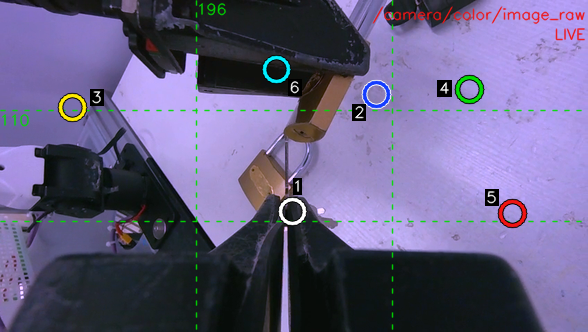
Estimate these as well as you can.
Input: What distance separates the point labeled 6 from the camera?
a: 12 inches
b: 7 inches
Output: b: 7 inches
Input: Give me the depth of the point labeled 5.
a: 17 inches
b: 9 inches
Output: b: 9 inches
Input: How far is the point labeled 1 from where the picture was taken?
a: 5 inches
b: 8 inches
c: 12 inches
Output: a: 5 inches
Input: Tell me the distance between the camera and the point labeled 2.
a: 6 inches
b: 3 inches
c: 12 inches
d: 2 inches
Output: c: 12 inches
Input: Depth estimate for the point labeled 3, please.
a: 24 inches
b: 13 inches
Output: a: 24 inches
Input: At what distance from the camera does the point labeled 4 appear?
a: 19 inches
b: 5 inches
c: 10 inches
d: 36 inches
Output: c: 10 inches
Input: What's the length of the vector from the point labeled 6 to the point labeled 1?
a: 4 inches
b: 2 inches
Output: a: 4 inches
